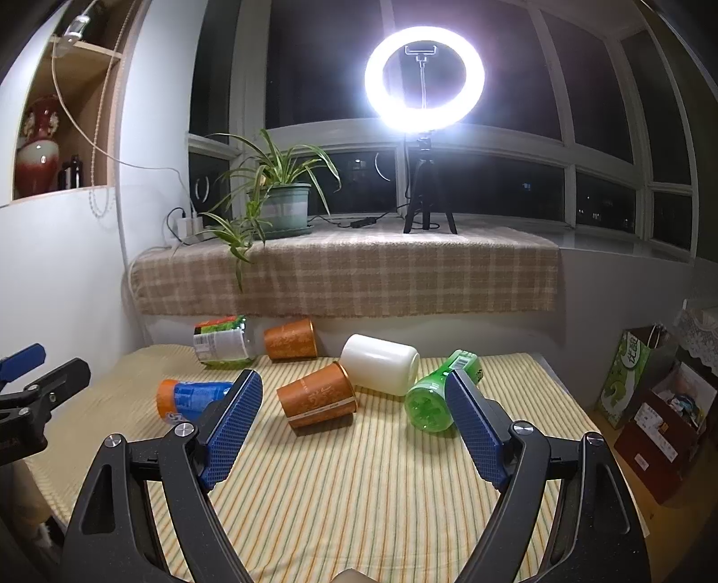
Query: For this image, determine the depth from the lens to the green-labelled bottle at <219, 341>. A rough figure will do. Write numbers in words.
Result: forty-one centimetres
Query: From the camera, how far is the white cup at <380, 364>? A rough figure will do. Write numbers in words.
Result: thirty-five centimetres
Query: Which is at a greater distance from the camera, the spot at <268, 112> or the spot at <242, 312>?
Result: the spot at <268, 112>
